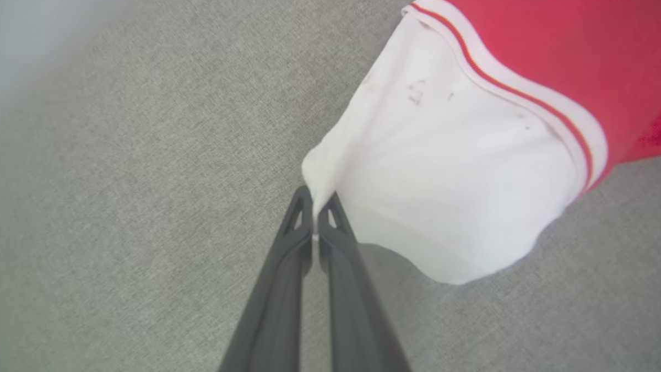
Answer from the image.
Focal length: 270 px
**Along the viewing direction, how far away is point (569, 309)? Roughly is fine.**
About 15cm

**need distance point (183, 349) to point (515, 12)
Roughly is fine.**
About 28cm

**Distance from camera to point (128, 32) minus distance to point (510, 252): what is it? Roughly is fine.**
About 7cm

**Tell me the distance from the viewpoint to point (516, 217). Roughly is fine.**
About 12cm

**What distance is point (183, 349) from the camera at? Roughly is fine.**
About 16cm

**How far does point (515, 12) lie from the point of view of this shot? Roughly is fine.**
About 14cm

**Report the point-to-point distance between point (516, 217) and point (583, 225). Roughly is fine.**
About 6cm

